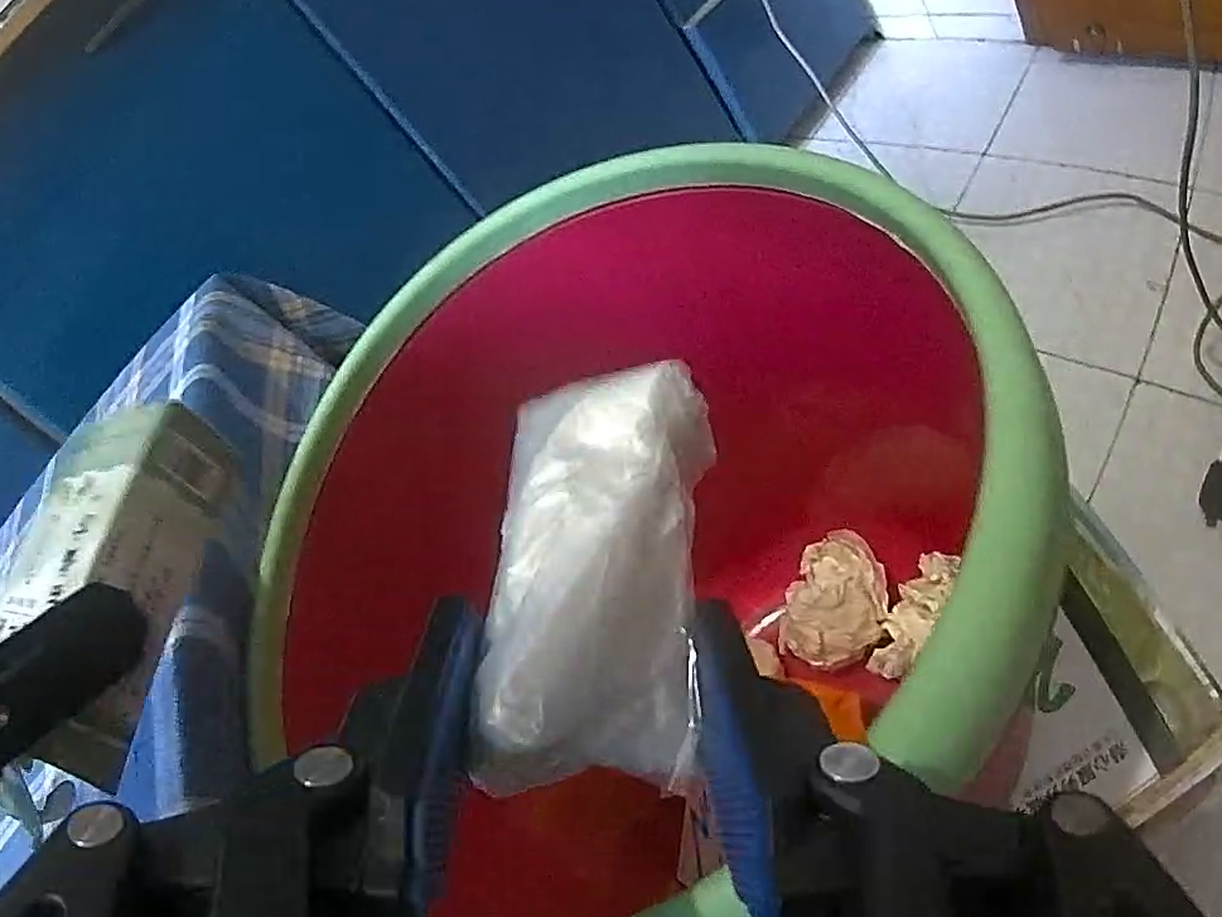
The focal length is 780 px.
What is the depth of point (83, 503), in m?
0.149
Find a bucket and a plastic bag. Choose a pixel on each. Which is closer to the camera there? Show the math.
Bucket: at (856, 352), depth ≈ 25.2 cm
Plastic bag: at (584, 676), depth ≈ 9.9 cm
Depths: 9.9 < 25.2
Closer to the camera: plastic bag
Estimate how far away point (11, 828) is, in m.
0.207
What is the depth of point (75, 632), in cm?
11.9
